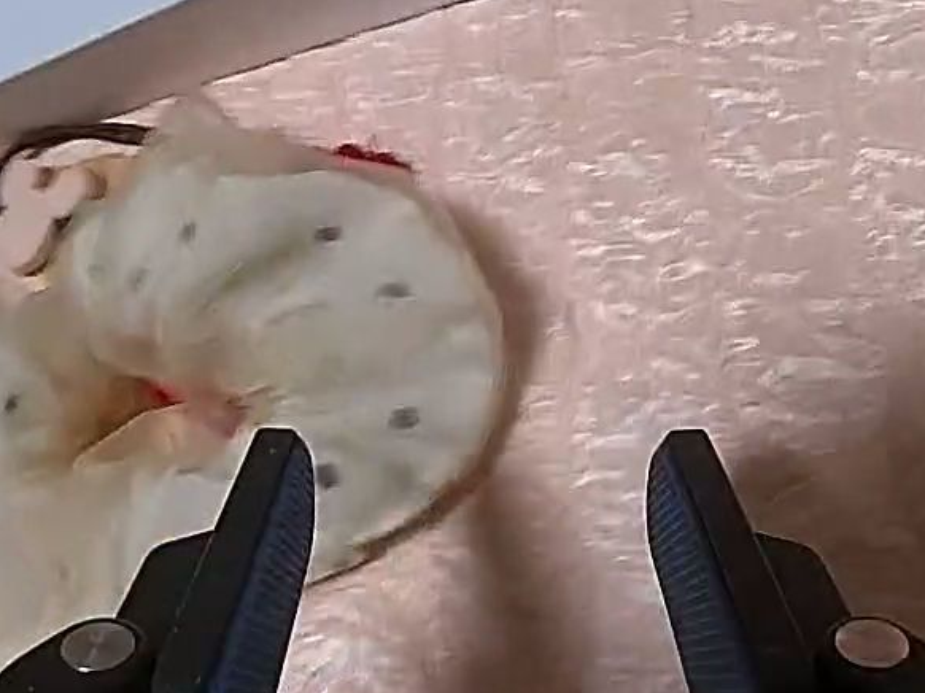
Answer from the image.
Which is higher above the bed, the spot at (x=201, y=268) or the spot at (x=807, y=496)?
spot at (x=201, y=268)
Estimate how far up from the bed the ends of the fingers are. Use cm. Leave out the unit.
3.3
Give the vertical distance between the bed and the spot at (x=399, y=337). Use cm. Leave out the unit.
2.2
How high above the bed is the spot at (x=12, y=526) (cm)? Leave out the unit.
2.7
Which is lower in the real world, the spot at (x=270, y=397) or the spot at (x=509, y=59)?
spot at (x=509, y=59)
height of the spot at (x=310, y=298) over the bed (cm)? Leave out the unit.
2.8
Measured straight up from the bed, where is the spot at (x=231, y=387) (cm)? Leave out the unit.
2.4
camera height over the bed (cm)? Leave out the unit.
15.4
